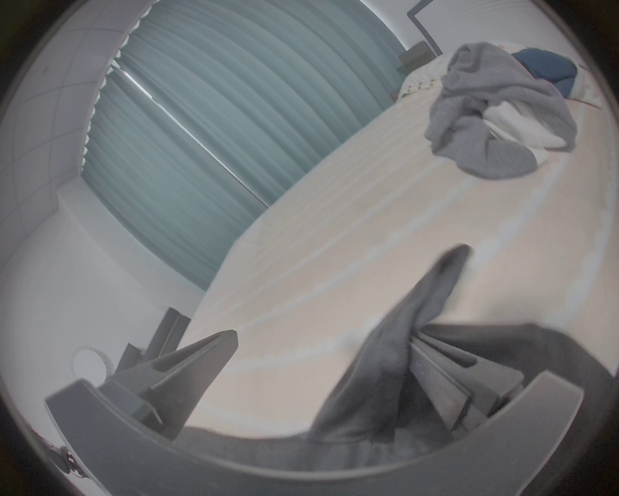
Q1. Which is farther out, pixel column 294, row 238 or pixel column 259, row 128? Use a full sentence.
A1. Out of pixel column 294, row 238 and pixel column 259, row 128, the one further from the camera is pixel column 259, row 128.

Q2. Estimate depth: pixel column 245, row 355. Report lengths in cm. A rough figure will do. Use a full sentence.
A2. The camera sees pixel column 245, row 355 at a depth of 23 cm.

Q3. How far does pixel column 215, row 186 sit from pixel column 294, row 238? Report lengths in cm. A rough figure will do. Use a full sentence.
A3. Going straight from pixel column 294, row 238 to pixel column 215, row 186 covers 131 cm.

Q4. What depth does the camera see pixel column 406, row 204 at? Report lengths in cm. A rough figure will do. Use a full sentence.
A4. Pixel column 406, row 204 sits 20 cm from the camera.

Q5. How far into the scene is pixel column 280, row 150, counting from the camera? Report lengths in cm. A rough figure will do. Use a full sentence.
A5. Along the camera's viewing axis, pixel column 280, row 150 is 115 cm out.

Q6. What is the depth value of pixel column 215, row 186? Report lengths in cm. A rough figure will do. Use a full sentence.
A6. Along the camera's viewing axis, pixel column 215, row 186 is 131 cm out.

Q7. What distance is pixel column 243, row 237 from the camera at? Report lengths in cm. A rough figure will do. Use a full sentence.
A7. From the viewpoint of this photo, pixel column 243, row 237 is 109 cm away.

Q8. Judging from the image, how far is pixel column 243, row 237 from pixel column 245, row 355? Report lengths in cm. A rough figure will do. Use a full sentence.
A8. The vector from pixel column 243, row 237 to pixel column 245, row 355 has a length of 96 cm.

